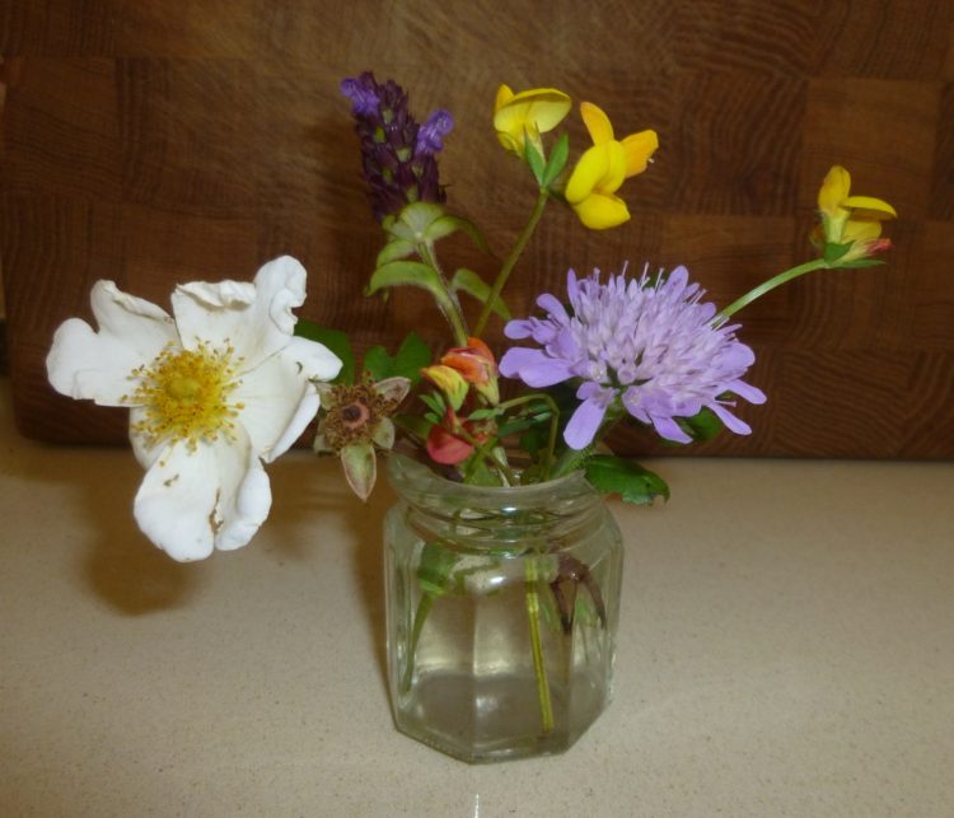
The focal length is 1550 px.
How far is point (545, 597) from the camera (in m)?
0.306
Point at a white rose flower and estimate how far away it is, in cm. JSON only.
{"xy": [201, 396], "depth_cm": 27.6}
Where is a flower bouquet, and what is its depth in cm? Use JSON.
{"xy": [448, 416], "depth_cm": 27.0}
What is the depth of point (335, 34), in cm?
41.0
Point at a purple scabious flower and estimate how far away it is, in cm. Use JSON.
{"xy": [635, 354], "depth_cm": 26.1}
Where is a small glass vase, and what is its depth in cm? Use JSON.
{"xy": [499, 611], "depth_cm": 30.5}
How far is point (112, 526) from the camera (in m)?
0.409
